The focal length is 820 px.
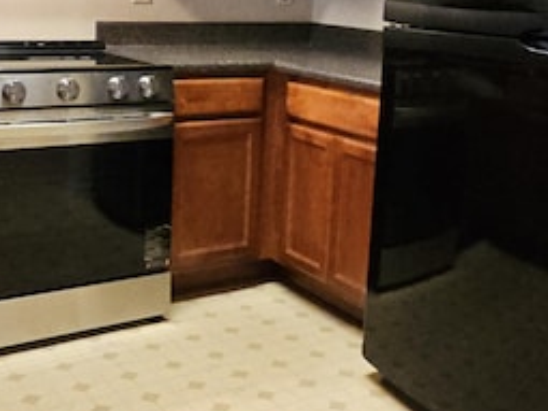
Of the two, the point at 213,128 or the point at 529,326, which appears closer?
the point at 529,326

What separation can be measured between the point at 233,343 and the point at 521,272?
111cm

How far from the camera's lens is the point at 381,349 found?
94.7 inches

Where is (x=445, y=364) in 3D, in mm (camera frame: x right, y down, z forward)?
(444, 407, 2159)

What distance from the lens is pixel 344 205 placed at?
2719mm

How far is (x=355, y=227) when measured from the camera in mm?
2685

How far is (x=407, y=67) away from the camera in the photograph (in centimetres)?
215

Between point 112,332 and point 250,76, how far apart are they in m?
0.99

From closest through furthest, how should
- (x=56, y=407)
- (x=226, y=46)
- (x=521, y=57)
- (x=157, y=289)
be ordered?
(x=521, y=57) → (x=56, y=407) → (x=157, y=289) → (x=226, y=46)

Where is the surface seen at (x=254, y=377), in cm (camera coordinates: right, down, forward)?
(-6, 51, 250)

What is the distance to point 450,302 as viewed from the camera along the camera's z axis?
2.12 metres

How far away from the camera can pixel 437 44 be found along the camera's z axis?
2017 mm

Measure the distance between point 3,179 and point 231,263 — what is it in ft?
3.31

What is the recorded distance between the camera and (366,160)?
260 cm

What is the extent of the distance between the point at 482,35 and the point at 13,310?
1.61 m

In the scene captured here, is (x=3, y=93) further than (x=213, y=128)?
No

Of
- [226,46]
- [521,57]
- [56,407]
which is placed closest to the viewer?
[521,57]

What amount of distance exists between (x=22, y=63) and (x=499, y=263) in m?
1.56

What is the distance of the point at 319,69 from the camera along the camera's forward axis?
273 cm

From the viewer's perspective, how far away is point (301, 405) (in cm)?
235

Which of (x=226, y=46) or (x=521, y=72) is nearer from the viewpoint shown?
(x=521, y=72)

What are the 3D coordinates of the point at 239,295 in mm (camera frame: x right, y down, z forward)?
(-129, 335, 3122)

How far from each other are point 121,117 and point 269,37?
1.12 m
